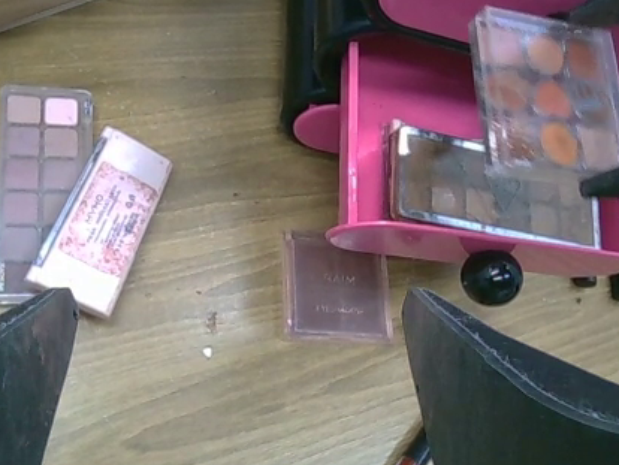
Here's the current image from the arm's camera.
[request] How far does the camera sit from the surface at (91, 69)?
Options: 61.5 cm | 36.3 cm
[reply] 36.3 cm
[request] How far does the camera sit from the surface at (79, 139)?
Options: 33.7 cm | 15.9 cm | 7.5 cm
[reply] 33.7 cm
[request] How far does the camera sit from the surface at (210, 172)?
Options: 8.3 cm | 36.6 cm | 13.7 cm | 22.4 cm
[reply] 36.6 cm
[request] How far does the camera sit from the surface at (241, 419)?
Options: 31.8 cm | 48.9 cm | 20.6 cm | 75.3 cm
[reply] 31.8 cm
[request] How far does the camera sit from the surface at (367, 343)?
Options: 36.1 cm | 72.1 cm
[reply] 36.1 cm
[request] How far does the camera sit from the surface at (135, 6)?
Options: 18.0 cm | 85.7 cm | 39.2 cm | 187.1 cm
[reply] 39.2 cm
